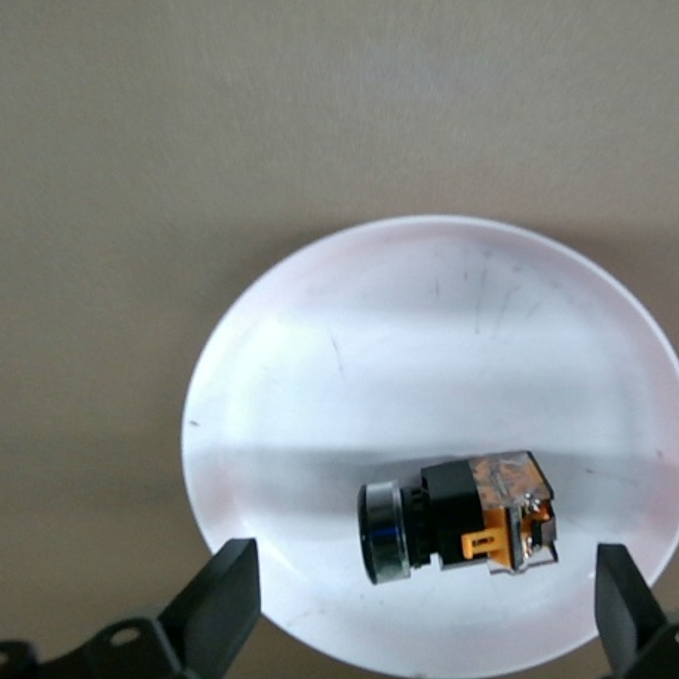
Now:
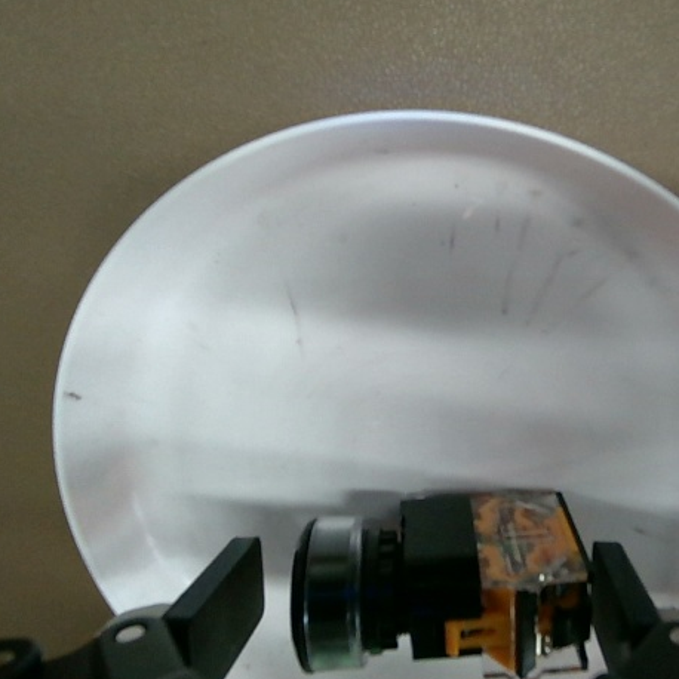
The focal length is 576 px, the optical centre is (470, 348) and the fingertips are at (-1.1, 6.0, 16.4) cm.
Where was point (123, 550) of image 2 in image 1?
[228, 530]
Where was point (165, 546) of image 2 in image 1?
[255, 524]
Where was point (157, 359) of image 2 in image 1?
[243, 393]
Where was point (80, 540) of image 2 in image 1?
[201, 524]
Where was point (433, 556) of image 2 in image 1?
[448, 495]
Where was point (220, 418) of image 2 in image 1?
[289, 428]
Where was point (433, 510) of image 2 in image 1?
[444, 471]
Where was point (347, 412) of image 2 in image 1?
[378, 413]
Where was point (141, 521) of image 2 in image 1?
[238, 506]
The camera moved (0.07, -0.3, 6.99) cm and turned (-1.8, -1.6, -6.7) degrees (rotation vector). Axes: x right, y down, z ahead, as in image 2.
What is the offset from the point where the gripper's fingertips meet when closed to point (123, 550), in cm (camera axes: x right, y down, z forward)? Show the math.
In image 1: (228, 530)
Lens distortion: small
With the camera's turn undone = (228, 530) rotated by (1.8, 1.6, 6.7) degrees = (231, 481)
Shift in x = 231 - 123 = 108 px
Pixels from centre = 231 - 470 = -239 px
Depth = (focal length × move right - pixels from centre × move ahead) / shift = (576 × 0.07 - (-239) × 6.99) / 108 = (40.32 - (-1670.61)) / 108 = 1710.93 / 108 = 15.8 cm
Right of the camera = (x - centre x) × depth / focal length = (123 - 470) × 15.8 / 576 = -9.5 cm
Down from the camera = (y - centre y) × depth / focal length = (550 - 348) × 15.8 / 576 = 5.5 cm
Offset = (right, down, depth) - fingertips = (-9.5, 5.5, 15.8) - (-1.1, 6.0, 16.4) = (-8.4, -0.5, -0.6) cm
If I closed now, would that point be between the fingertips? no
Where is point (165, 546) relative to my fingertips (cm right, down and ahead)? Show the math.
In image 1: (255, 524)
Lens distortion: small
With the camera's turn undone = (255, 524) rotated by (1.8, 1.6, 6.7) degrees = (257, 478)
Shift in x = 257 - 165 = 92 px
Pixels from centre = 257 - 470 = -213 px
Depth = (focal length × move right - pixels from centre × move ahead) / shift = (576 × 0.07 - (-213) × 6.99) / 92 = (40.32 - (-1488.87)) / 92 = 1529.19 / 92 = 16.6 cm
Right of the camera = (x - centre x) × depth / focal length = (165 - 470) × 16.6 / 576 = -8.8 cm
Down from the camera = (y - centre y) × depth / focal length = (546 - 348) × 16.6 / 576 = 5.7 cm
Offset = (right, down, depth) - fingertips = (-8.8, 5.7, 16.6) - (-1.1, 6.0, 16.4) = (-7.7, -0.3, 0.2) cm
If I closed now, would that point be between the fingertips? no
